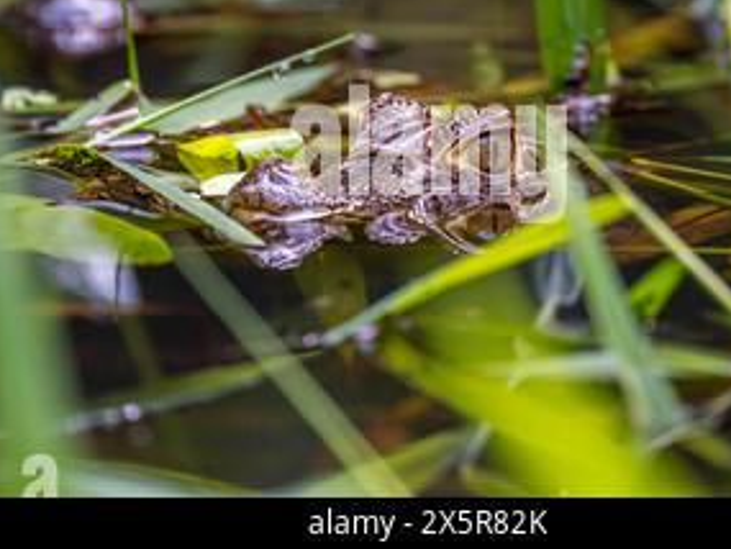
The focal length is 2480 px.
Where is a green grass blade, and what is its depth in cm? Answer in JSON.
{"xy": [478, 268], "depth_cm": 67.8}
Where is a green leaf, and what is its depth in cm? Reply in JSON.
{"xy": [239, 93], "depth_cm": 83.5}
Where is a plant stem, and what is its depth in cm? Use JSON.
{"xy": [126, 11], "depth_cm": 81.9}
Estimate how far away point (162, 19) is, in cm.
104.3
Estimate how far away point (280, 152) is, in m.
0.796
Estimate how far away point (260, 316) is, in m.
0.703
